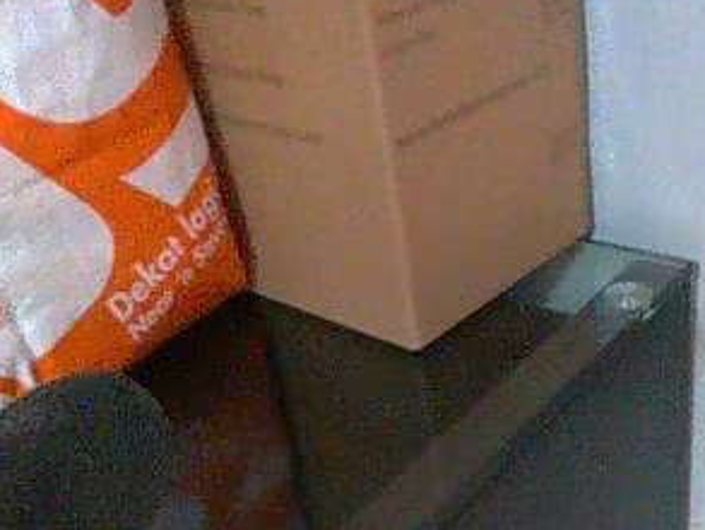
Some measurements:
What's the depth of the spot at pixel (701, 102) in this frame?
555 millimeters
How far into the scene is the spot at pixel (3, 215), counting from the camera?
469 millimeters
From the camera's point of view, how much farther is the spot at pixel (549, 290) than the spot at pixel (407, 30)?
114 millimeters
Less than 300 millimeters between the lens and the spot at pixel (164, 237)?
no
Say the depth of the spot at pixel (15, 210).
472 millimeters
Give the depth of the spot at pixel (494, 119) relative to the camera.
530 millimeters
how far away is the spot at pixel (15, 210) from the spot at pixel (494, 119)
247 millimeters
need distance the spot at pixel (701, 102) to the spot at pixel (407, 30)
191 millimeters
